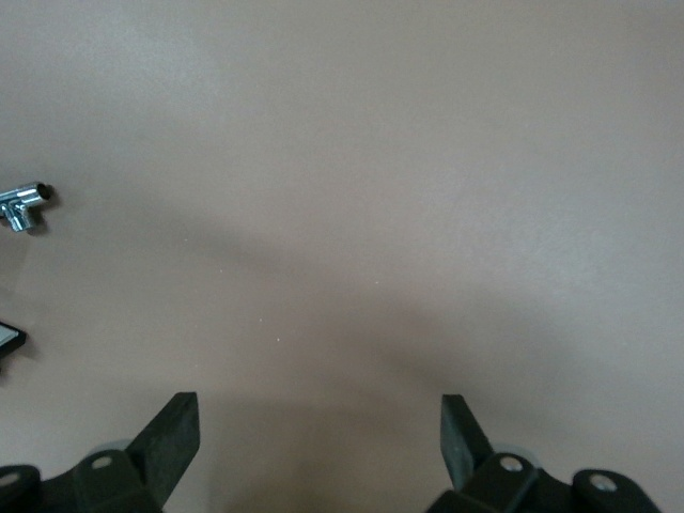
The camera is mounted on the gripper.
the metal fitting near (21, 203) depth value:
35.7 cm
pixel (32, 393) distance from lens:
40.5 cm
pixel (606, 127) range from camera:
37.2 cm
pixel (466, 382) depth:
41.3 cm
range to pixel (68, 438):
41.5 cm
